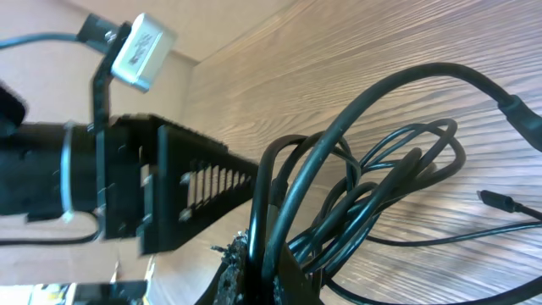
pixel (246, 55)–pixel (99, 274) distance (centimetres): 77.1
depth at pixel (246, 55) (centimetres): 69.1
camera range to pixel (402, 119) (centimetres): 33.3
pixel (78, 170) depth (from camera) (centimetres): 15.6
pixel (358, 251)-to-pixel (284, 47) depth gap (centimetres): 22.3
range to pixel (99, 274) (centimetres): 81.8
